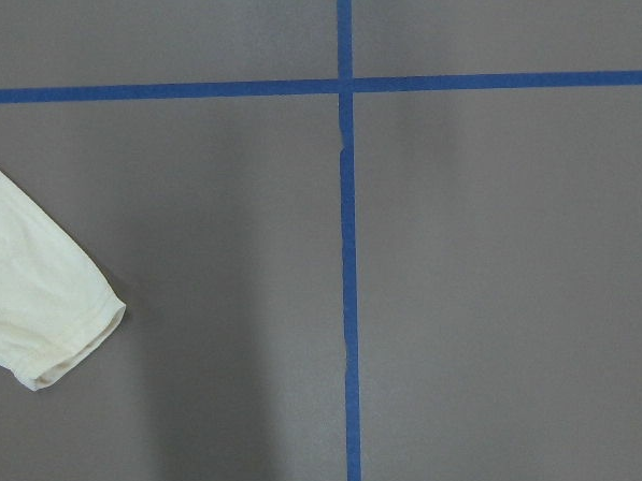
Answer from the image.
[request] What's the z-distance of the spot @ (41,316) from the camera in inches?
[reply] 13.9
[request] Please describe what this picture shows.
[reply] The picture shows a plain surface divided by intersecting strips, with part of a folded piece of fabric lying at the left side.
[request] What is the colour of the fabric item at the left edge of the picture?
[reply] Cream or off-white
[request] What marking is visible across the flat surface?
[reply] Blue lines cross one another on the surface, one running vertically and one running horizontally.
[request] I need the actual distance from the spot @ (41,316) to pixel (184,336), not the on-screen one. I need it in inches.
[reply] 4.0
